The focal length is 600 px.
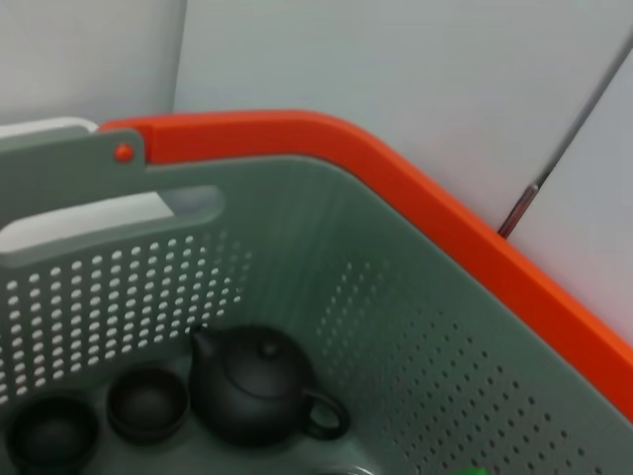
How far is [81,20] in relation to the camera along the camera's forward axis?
53.5 cm

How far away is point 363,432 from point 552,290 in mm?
176

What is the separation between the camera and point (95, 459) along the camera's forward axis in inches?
13.51

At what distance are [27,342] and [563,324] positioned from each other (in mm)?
263

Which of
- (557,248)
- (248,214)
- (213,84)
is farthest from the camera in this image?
(213,84)

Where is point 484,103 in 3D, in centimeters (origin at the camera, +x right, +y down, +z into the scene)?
(8.2, -6.9, 30.7)

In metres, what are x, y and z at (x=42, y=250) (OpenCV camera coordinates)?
(-0.133, 0.006, 0.286)

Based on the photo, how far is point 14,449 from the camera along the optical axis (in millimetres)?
322

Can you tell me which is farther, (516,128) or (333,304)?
(333,304)

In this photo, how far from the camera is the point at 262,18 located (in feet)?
1.50

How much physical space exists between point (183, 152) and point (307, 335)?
163 mm

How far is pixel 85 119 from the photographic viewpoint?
598 millimetres

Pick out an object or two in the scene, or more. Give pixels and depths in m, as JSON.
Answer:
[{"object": "matte black rounded teapot", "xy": [259, 387], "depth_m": 0.358}]

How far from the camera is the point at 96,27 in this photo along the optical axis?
0.55 meters

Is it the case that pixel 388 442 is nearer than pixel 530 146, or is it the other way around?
pixel 530 146

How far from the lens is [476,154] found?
315 mm

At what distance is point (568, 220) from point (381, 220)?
9.8cm

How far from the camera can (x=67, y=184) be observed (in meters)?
0.27
